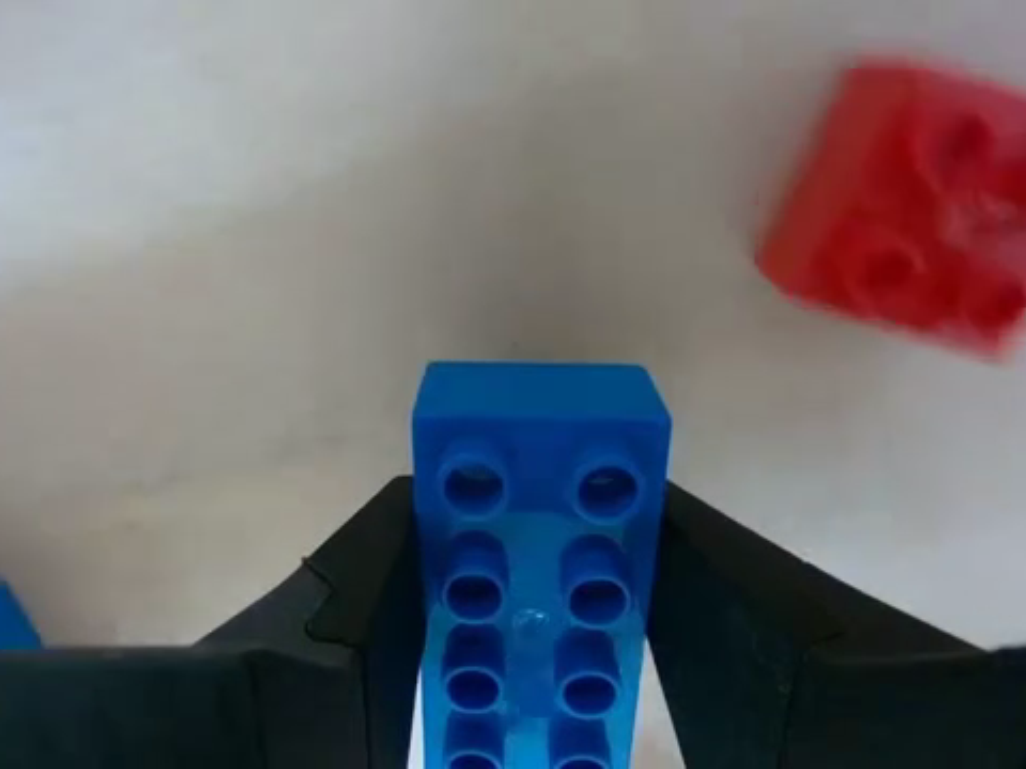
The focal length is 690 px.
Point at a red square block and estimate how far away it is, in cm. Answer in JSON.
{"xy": [960, 178], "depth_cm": 8.8}
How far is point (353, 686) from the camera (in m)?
0.060
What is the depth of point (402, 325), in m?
0.123
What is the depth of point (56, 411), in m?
0.143
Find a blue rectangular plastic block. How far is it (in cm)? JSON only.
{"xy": [539, 434], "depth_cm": 8.3}
